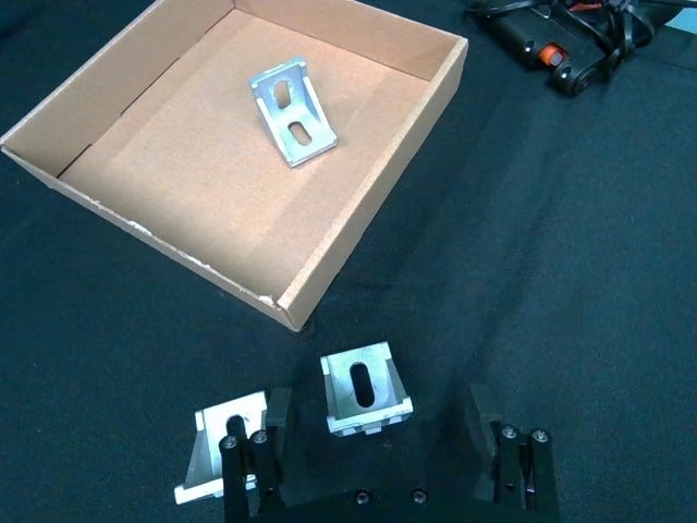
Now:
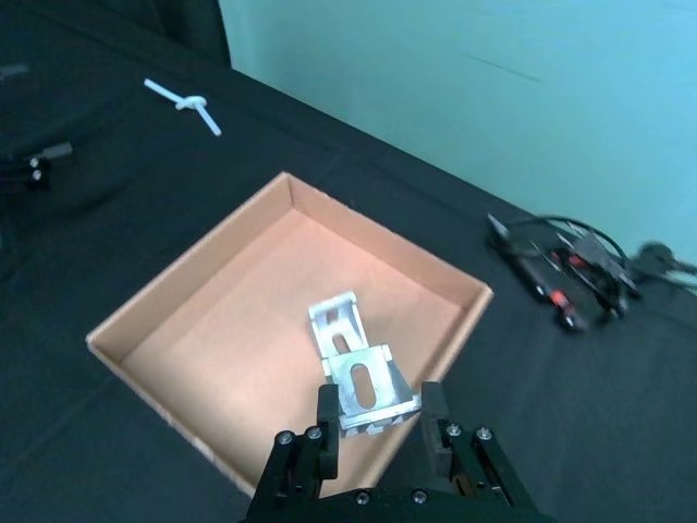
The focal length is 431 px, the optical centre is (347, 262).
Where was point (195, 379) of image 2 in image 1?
[139, 186]
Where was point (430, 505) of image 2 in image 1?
on the gripper
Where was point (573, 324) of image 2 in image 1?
[569, 77]
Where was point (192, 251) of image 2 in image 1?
[111, 43]
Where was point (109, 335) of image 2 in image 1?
[28, 139]
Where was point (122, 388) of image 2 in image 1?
[62, 205]
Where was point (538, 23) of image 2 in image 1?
out of view
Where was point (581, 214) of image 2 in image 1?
hidden
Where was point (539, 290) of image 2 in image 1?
[527, 49]
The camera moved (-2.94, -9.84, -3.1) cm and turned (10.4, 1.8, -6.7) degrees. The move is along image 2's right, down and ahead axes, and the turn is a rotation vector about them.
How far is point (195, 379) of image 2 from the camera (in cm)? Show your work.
Match in image 1: (139, 186)
Lens distortion: small
With the camera's turn undone = (139, 186) rotated by (-10.4, -1.8, 6.7) degrees = (132, 240)
Parallax in y = 240 − 379 = -139 px
Pixels from centre = 240 − 262 = -22 px
Depth = (focal length × move down − pixels from centre × move ahead) / parallax = (431 × (-9.84) − (-22) × (-3.1)) / (-139) = (-4241.04 − 68.2) / (-139) = -4309.24 / (-139) = 31.0 cm
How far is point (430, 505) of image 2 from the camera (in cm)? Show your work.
Match in image 1: it moves with the camera, so can't triangulate
Estimated depth ≈ 9.9 cm
